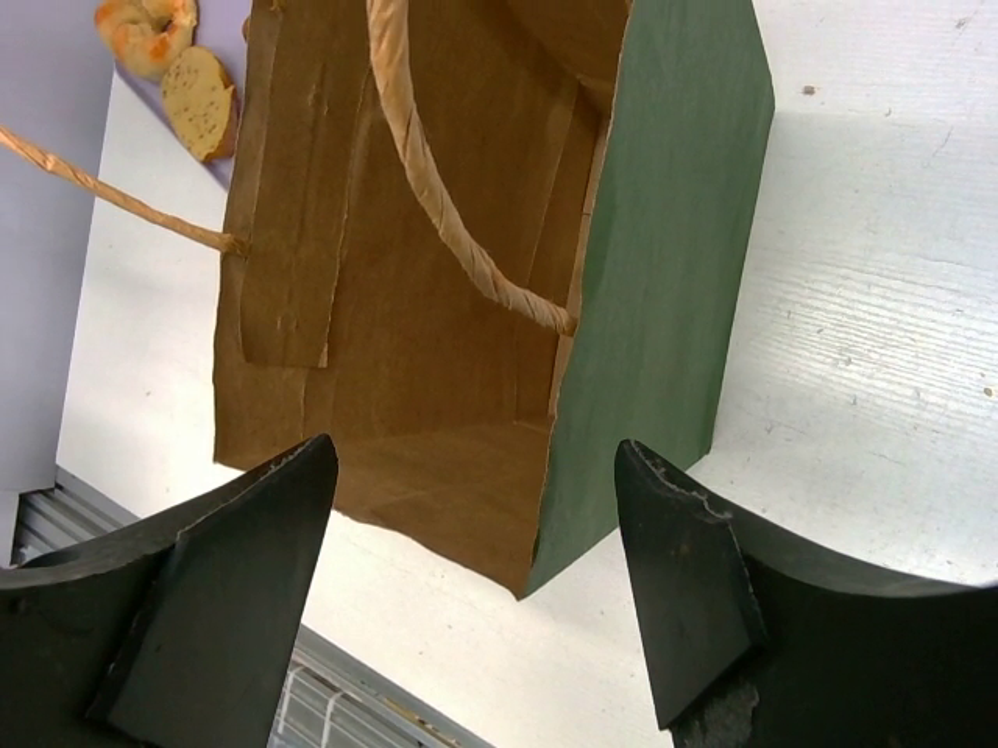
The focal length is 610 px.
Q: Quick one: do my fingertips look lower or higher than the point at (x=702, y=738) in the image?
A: Higher
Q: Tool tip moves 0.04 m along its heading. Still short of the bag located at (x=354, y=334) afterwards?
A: Yep
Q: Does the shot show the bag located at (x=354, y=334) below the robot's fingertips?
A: Nope
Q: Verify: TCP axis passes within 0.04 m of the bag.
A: Nope
